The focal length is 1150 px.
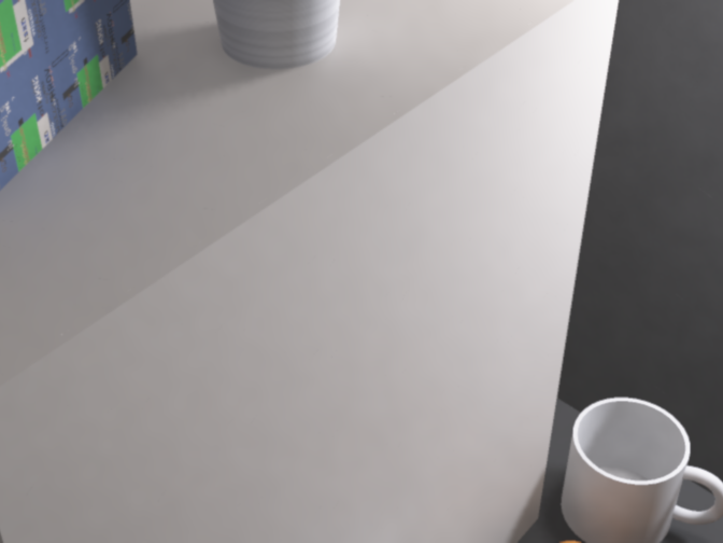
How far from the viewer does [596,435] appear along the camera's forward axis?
917 mm

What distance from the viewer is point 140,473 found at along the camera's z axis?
1.492 ft

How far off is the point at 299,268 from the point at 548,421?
0.397 metres

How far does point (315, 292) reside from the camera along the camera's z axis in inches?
19.80

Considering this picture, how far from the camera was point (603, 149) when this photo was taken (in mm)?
1297

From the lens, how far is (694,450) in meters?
1.419

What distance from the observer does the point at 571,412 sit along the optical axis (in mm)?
998

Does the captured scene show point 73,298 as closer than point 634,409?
Yes

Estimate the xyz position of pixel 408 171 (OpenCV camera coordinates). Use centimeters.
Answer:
(2.1, -4.5, 52.3)

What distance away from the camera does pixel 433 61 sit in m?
0.536

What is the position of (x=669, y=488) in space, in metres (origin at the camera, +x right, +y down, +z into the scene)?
(0.227, 0.160, 0.846)

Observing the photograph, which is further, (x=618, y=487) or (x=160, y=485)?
(x=618, y=487)

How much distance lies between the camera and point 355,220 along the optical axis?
0.504 m

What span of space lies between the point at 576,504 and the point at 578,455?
0.160 ft

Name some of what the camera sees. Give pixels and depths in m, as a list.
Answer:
- mug [631,455]: 0.932 m

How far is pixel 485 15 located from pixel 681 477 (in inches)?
17.11

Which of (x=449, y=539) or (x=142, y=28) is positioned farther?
(x=449, y=539)

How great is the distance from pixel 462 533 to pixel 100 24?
440 mm
